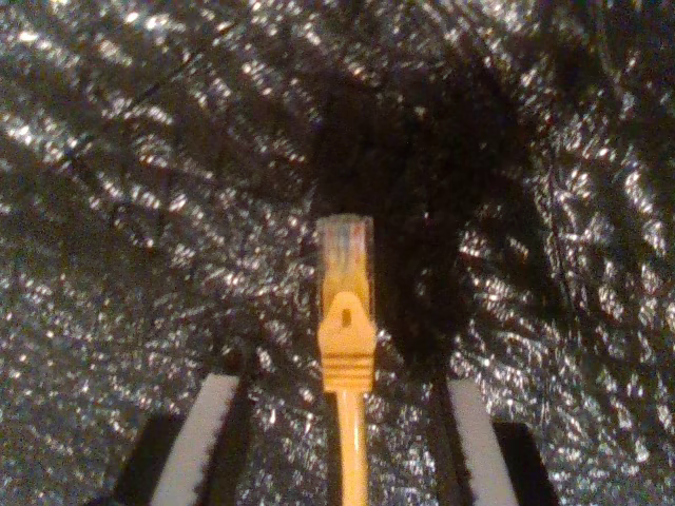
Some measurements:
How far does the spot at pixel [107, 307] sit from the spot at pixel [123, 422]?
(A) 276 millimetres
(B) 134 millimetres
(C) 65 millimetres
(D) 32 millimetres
D
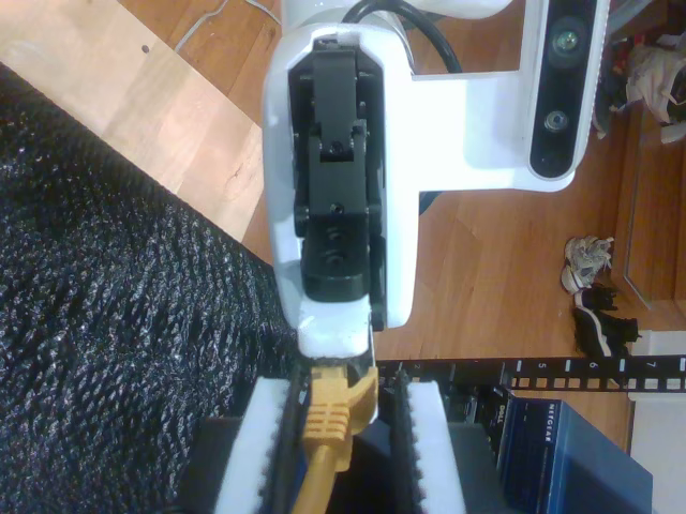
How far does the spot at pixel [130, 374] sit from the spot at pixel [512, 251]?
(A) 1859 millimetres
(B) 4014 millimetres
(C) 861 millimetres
A
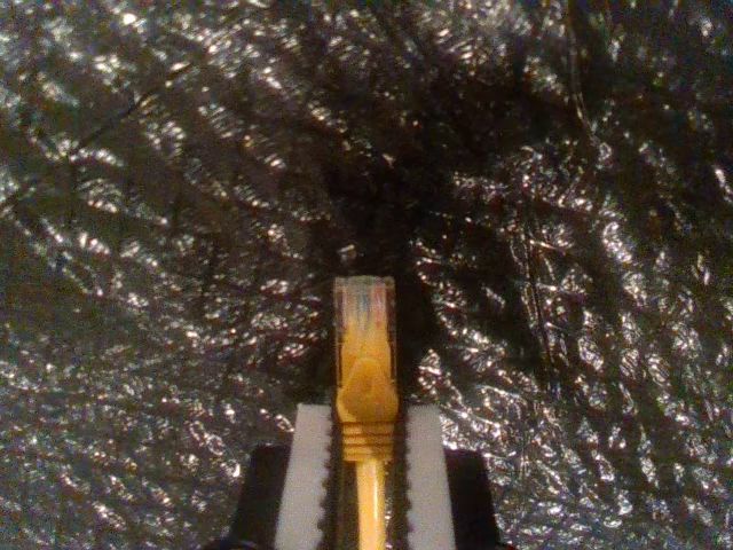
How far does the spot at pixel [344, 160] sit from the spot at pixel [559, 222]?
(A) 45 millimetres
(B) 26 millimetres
A
